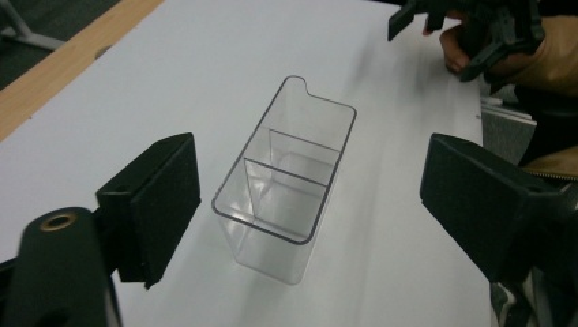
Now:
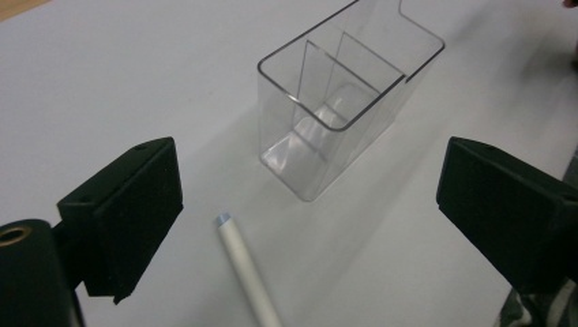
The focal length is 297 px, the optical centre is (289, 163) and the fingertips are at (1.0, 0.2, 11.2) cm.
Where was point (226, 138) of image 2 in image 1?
[197, 252]
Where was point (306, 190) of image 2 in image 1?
[291, 274]
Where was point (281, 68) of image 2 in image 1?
[230, 193]
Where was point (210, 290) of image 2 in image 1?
out of view
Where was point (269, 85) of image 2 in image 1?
[227, 220]
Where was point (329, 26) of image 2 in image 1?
[257, 134]
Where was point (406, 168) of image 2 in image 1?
[366, 212]
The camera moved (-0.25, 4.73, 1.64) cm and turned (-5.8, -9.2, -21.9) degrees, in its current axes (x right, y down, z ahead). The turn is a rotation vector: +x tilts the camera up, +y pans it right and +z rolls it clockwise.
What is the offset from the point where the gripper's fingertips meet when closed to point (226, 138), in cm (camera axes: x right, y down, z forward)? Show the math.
In image 1: (197, 252)
Lens distortion: small
Without the rotation = (197, 252) rotated by (5.8, 9.2, 21.9) degrees = (228, 189)
Parallax in y = 189 - 138 = 51 px
Pixels from centre = 189 - 163 = 26 px
Depth = (focal length * move down - pixels from centre * move ahead) / parallax = (297 * 4.73 - 26 * 1.64) / 51 = (1404.81 - 42.64) / 51 = 1362.17 / 51 = 26.7 cm
Right of the camera = (x - centre x) * depth / focal length = (226 - 289) * 26.7 / 297 = -5.7 cm
Down from the camera = (y - centre y) * depth / focal length = (138 - 163) * 26.7 / 297 = -2.2 cm
Offset = (right, down, depth) - fingertips = (-5.7, -2.2, 26.7) - (1.0, 0.2, 11.2) = (-6.7, -2.4, 15.5) cm
If I closed now, would that point be between the fingertips? no
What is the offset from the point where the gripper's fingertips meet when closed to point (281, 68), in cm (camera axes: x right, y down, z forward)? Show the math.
In image 1: (230, 193)
Lens distortion: small
Without the rotation = (230, 193) rotated by (5.8, 9.2, 21.9) degrees = (276, 148)
Parallax in y = 148 - 68 = 80 px
Pixels from centre = 148 - 163 = -15 px
Depth = (focal length * move down - pixels from centre * move ahead) / parallax = (297 * 4.73 - (-15) * 1.64) / 80 = (1404.81 - (-24.6)) / 80 = 1429.41 / 80 = 17.9 cm
Right of the camera = (x - centre x) * depth / focal length = (281 - 289) * 17.9 / 297 = -0.5 cm
Down from the camera = (y - centre y) * depth / focal length = (68 - 163) * 17.9 / 297 = -5.7 cm
Offset = (right, down, depth) - fingertips = (-0.5, -5.7, 17.9) - (1.0, 0.2, 11.2) = (-1.5, -5.9, 6.7) cm
If I closed now, would that point be between the fingertips? no
